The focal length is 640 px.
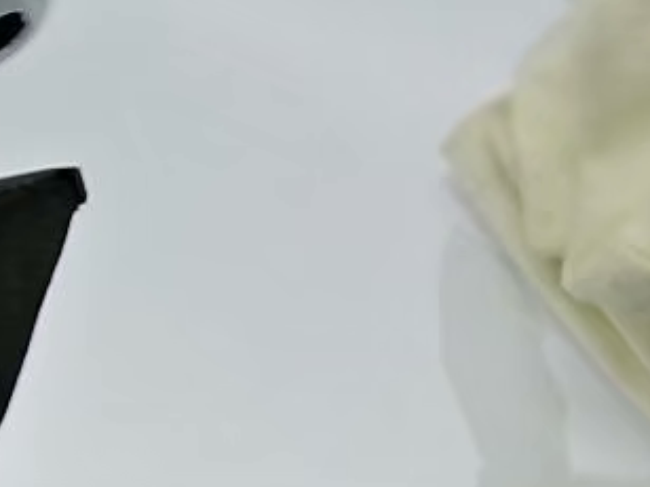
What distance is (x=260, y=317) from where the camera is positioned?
214 millimetres

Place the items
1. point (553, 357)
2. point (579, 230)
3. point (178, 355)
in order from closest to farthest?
point (579, 230) < point (553, 357) < point (178, 355)

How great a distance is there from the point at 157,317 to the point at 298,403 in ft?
0.210

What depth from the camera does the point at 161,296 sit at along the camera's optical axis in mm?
235

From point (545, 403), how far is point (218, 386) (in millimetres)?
100

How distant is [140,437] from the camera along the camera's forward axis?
0.708 ft

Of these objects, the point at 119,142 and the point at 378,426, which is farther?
the point at 119,142

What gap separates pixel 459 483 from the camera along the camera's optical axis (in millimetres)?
166

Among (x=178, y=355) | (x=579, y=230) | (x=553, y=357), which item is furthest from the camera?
(x=178, y=355)

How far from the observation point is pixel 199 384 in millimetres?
214

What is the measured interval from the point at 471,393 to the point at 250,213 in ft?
0.336

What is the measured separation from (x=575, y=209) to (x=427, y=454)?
7.9 centimetres

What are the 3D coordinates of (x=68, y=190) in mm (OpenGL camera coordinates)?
(-38, 8, -105)

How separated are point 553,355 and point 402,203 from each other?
6.9cm

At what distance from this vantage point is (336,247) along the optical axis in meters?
0.211

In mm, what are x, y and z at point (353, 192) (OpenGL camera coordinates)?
(10, 17, -216)

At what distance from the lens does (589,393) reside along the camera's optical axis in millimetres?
158

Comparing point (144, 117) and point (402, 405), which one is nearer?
point (402, 405)

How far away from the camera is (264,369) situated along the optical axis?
0.205 m

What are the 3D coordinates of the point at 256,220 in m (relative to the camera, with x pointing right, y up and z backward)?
(-0.023, 0.009, -0.230)

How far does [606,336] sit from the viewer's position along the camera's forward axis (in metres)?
0.158

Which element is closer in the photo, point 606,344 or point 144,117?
point 606,344
